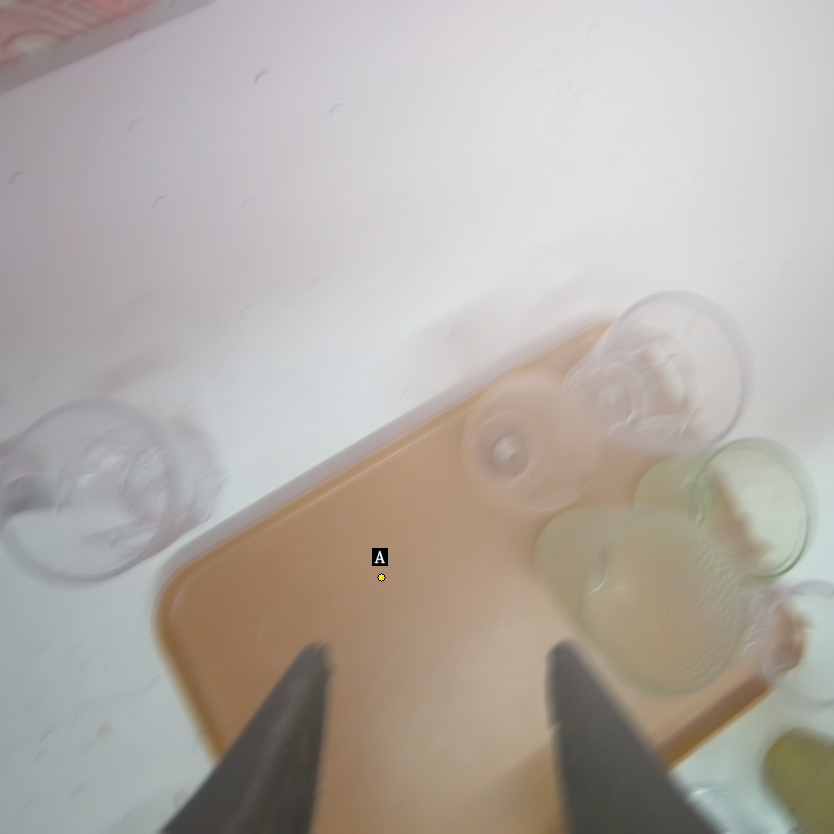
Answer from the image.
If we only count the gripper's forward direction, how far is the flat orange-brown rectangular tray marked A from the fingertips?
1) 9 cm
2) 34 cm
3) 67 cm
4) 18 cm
4
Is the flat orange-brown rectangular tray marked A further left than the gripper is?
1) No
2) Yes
2
